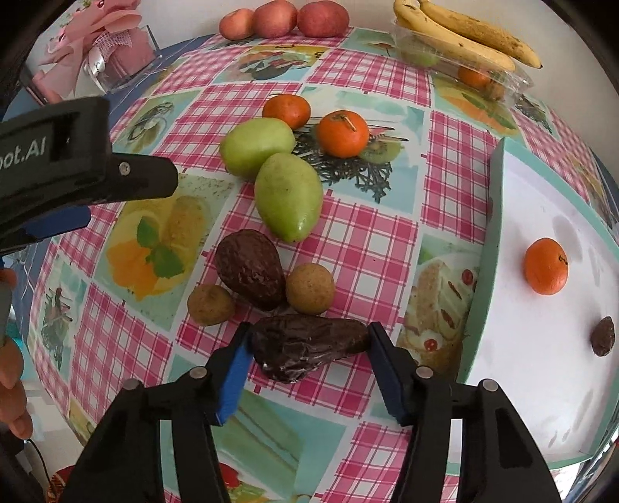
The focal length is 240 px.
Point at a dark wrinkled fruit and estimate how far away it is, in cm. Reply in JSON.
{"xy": [291, 346], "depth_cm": 9.9}
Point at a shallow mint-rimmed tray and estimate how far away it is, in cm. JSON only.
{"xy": [506, 320], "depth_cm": 11.3}
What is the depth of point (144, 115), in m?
0.213
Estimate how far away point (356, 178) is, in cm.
15.3
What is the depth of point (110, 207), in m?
0.172
